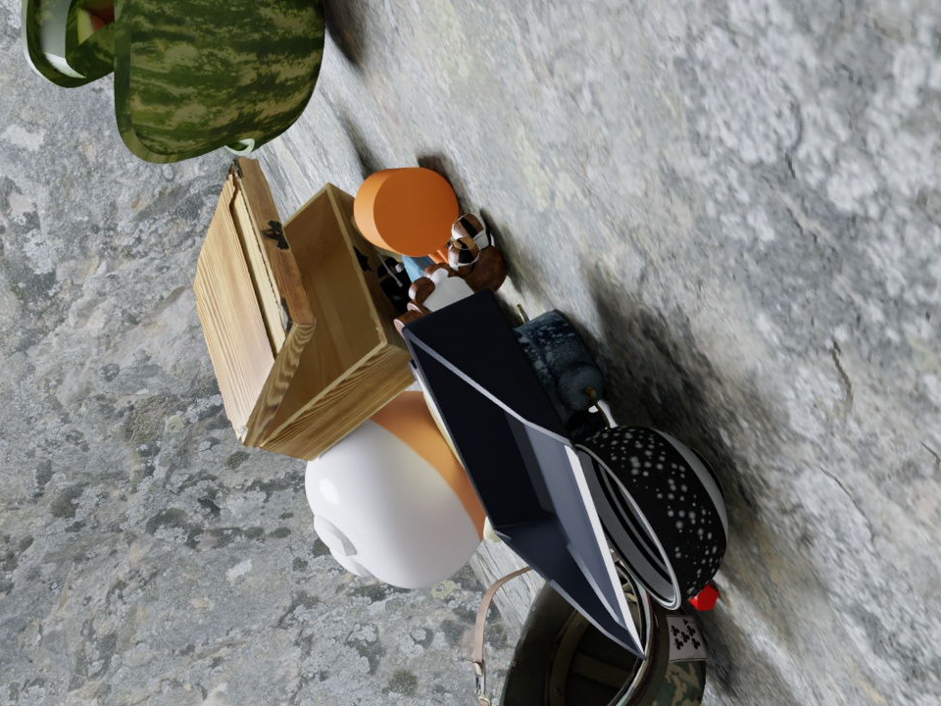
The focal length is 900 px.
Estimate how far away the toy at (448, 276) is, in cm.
74.8
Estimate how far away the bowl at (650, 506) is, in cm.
58.0
